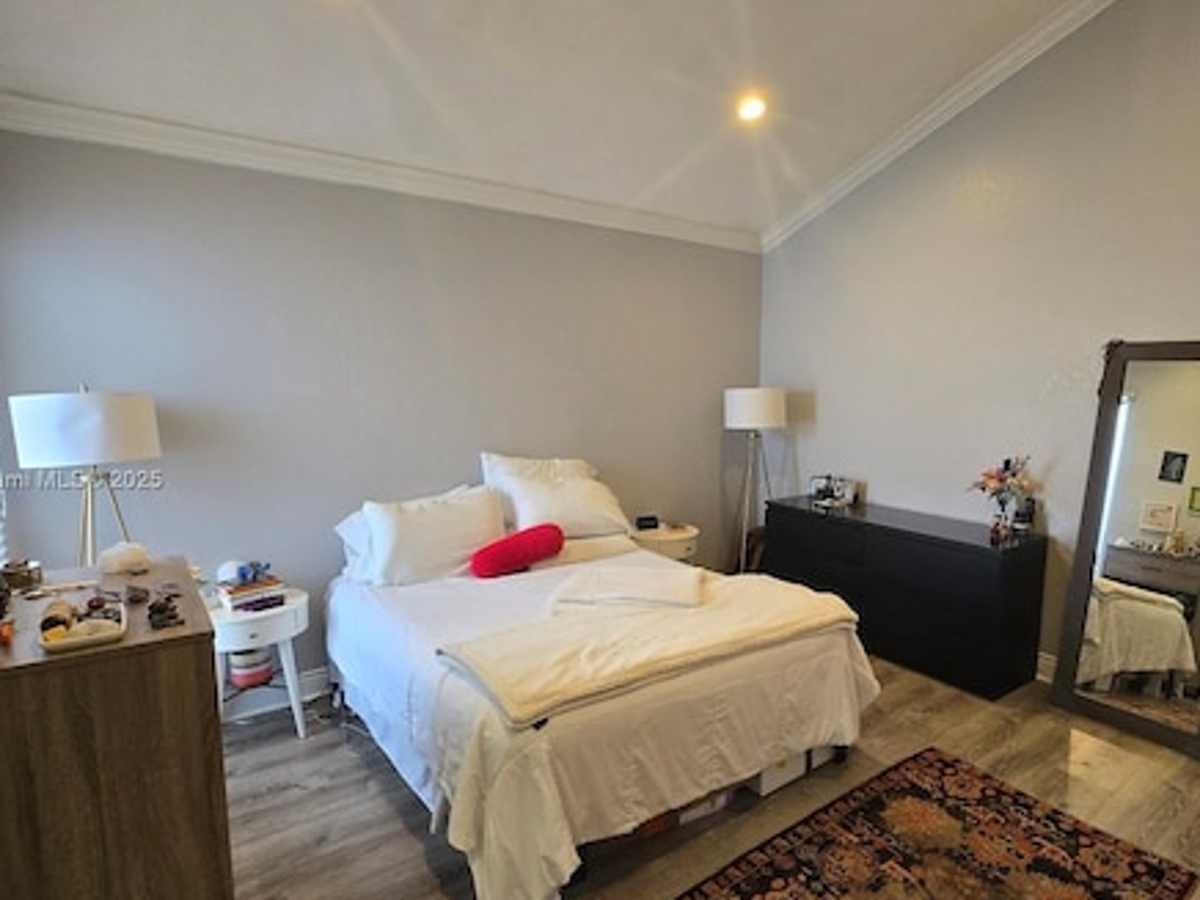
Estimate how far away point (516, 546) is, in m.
2.916
